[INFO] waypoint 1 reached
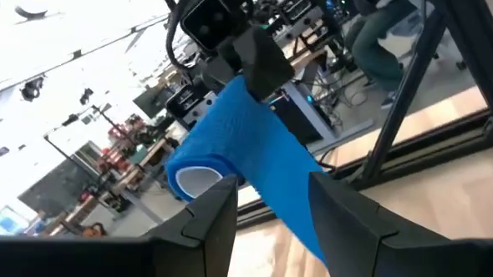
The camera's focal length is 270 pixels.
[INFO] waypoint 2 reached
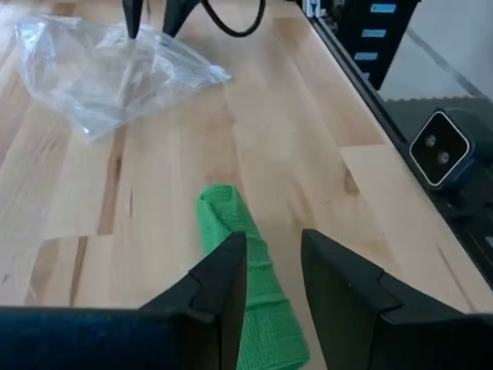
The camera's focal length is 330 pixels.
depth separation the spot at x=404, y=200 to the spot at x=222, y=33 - 0.6 feet.
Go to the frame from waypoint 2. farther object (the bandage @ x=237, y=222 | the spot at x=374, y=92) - The spot at x=374, y=92.
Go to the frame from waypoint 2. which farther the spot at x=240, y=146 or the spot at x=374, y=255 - The spot at x=240, y=146.
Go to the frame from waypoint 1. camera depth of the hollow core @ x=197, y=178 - 0.4 feet.
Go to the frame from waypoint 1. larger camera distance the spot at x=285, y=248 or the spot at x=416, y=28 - The spot at x=416, y=28.
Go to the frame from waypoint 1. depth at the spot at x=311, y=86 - 7.8 feet.
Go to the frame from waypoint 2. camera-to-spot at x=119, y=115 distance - 1.0 feet.
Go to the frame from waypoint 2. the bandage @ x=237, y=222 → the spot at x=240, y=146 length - 0.4 feet.
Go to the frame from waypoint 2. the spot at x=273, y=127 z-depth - 1.0 feet.
